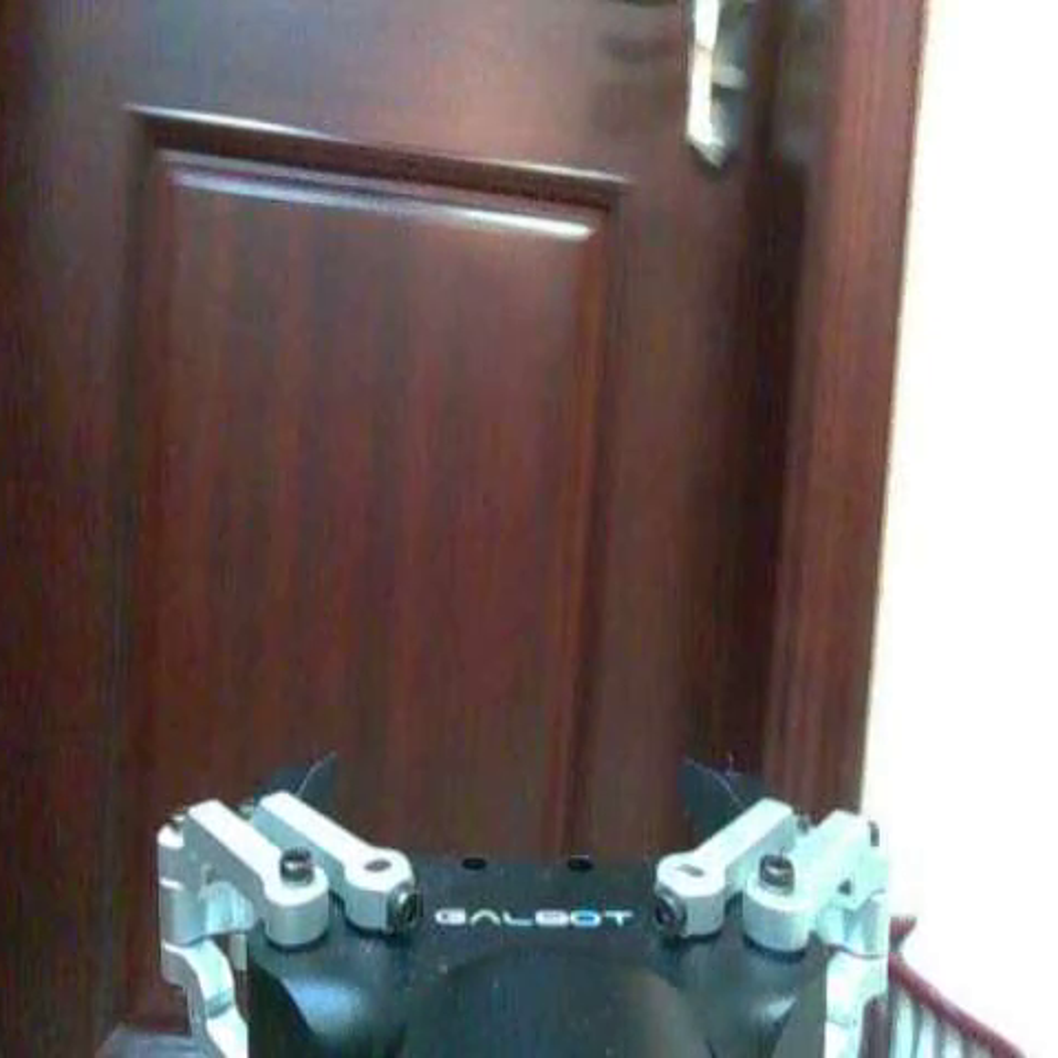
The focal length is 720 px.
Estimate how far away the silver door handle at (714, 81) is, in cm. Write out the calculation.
Actual size ≈ 5.4 cm
Edge pixels: (692, 80), (749, 84)
Size in the image = √((749 − 692)² + (84 − 80)²) = 57 px
Depth = focal length × actual size / size in the image = 720 × 5.4 / 57 = 68.2 cm
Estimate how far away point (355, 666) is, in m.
0.680
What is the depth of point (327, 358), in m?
0.663
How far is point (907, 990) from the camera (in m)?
0.523
